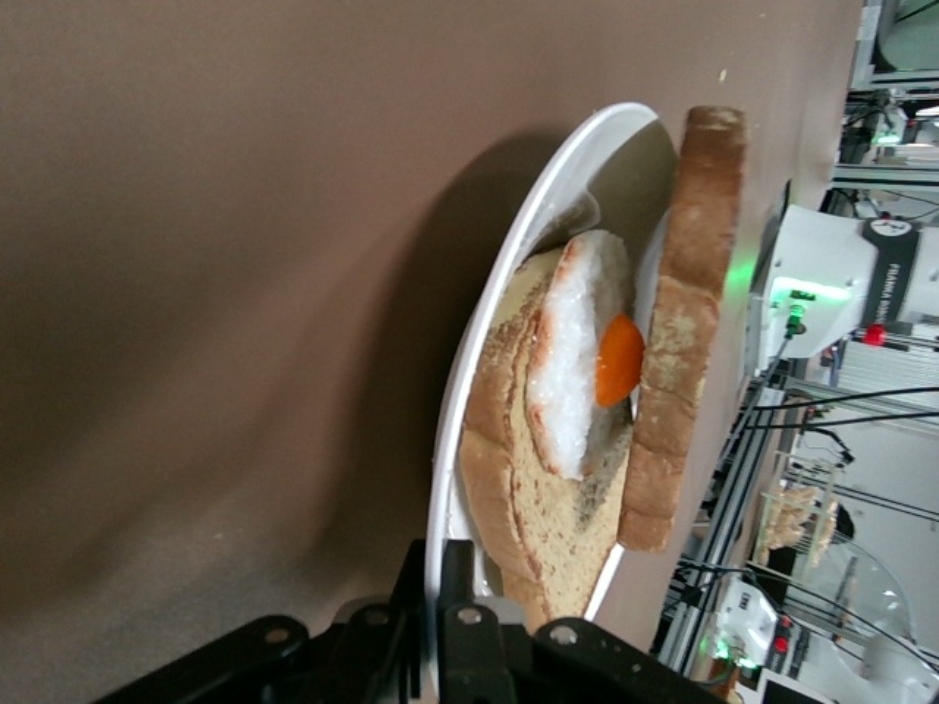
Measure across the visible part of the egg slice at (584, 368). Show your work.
True size ≈ 8.1 cm
Opposite edges: (563, 475), (611, 235)
Size in the image = √((611 − 563)² + (475 − 235)²) = 245 px
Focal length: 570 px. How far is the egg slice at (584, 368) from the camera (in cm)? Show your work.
Distance = focal length × true size / size in the image = 570 × 8.1 / 245 = 18.8 cm
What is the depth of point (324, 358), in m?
0.140
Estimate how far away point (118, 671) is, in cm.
11.2
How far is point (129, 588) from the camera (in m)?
0.111
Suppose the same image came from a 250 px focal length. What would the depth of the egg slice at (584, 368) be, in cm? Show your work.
Distance = focal length × true size / size in the image = 250 × 8.1 / 245 = 8.3 cm
